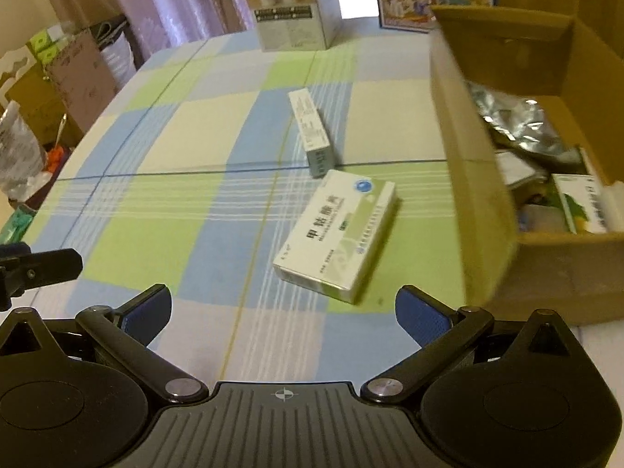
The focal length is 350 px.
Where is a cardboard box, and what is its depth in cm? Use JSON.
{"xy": [473, 180], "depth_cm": 21.4}
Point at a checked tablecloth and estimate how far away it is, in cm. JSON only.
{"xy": [155, 236], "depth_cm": 37.4}
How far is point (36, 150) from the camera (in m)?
1.012
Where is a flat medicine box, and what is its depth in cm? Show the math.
Location: (335, 236)
Endpoints: (301, 213), (378, 249)
Span in pixels = √((378 - 301)² + (249 - 213)²) = 85 px
Actual span ≈ 7.6 cm
Distance = focal length × actual span / span in pixels = 350 × 7.6 / 85 = 31.3 cm
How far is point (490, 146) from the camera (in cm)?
17.1
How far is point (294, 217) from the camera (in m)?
0.346
